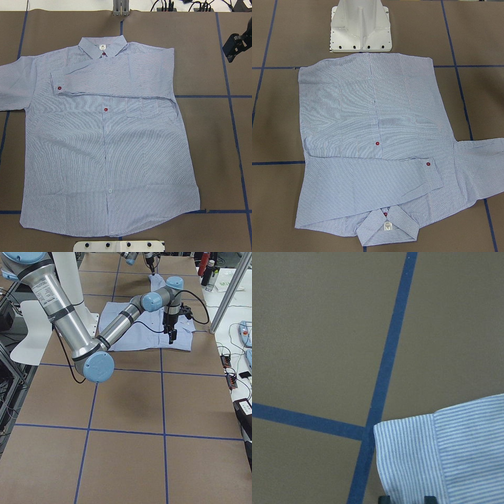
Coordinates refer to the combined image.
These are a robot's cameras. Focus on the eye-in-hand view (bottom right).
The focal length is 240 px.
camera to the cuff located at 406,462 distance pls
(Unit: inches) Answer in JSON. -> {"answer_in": 6.4}
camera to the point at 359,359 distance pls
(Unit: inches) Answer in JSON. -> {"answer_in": 7.6}
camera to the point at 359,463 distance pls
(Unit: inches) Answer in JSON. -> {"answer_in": 6.6}
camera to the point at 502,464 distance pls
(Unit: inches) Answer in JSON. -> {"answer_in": 6.3}
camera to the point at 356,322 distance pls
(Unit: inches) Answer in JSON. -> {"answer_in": 8.0}
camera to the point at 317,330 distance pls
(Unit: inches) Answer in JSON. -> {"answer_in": 7.9}
